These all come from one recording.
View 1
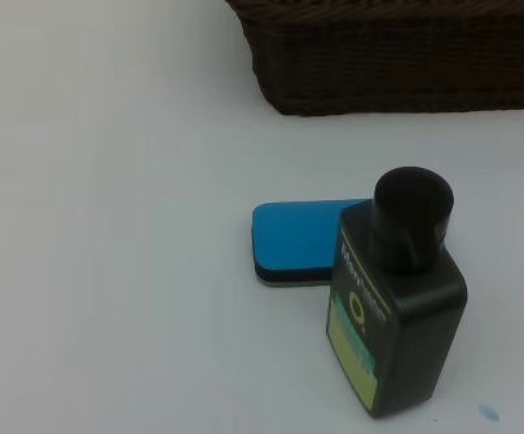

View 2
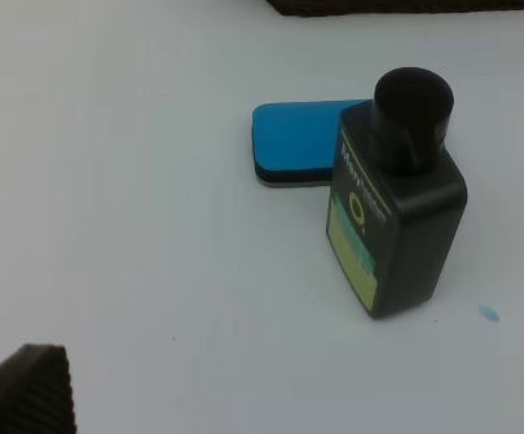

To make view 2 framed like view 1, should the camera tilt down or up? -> Up
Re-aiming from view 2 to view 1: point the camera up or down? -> Up
